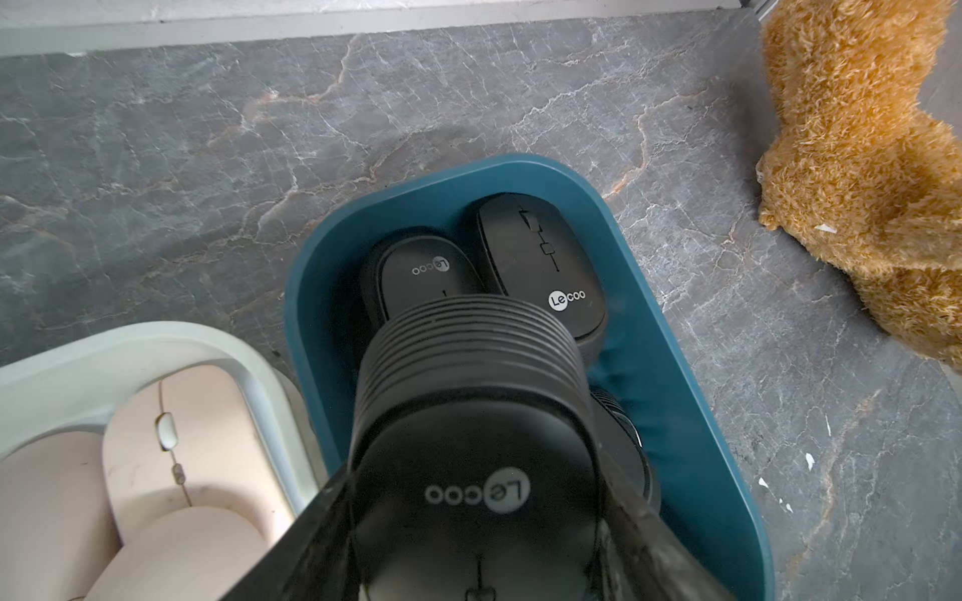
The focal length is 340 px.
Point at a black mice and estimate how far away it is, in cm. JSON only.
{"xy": [532, 261], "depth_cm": 16.6}
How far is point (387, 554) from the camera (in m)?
0.07
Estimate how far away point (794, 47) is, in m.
0.21
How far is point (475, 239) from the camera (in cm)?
17.5
